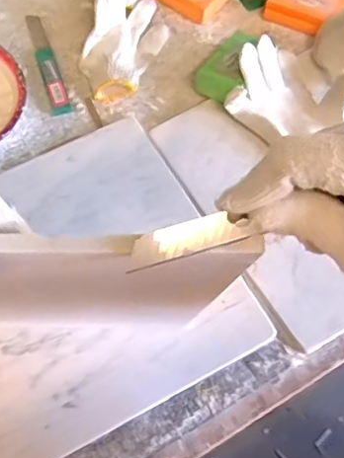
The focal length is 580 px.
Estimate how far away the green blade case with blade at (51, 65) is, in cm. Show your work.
Edge pixels: (31, 15), (64, 114)
Physical span: about 13.3 cm
Span in the image = sqrt((64 - 31)^2 + (114 - 15)^2) = 104 px
Distance from the camera = focal length * physical span / span in the image = 580 * 13.3 / 104 = 74.2 cm
